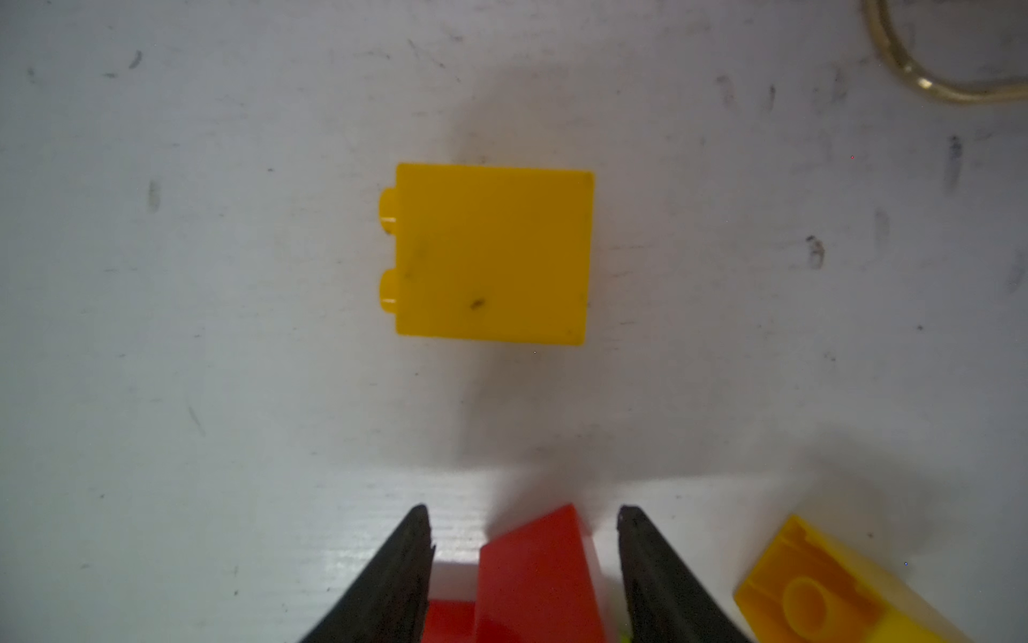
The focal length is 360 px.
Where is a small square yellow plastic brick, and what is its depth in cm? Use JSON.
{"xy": [490, 229], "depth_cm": 7.0}
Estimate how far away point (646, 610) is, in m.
0.076
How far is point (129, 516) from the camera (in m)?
0.115
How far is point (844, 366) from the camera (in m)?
0.102
